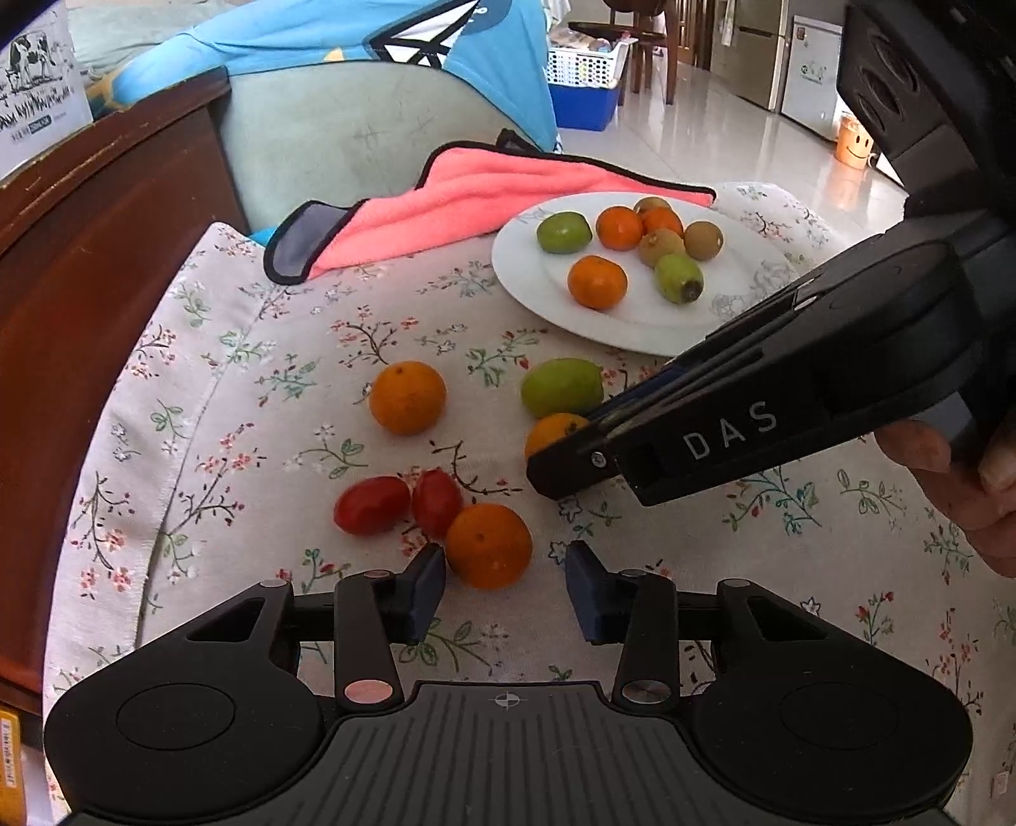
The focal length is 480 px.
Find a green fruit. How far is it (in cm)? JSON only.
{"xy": [562, 385], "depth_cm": 19.5}
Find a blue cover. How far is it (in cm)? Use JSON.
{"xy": [492, 44], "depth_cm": 29.9}
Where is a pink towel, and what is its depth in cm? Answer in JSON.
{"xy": [470, 193], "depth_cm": 32.2}
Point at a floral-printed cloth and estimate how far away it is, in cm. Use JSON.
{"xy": [230, 437], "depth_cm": 21.6}
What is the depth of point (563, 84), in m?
1.38
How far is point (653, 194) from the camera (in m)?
0.35
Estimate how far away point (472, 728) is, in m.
0.05
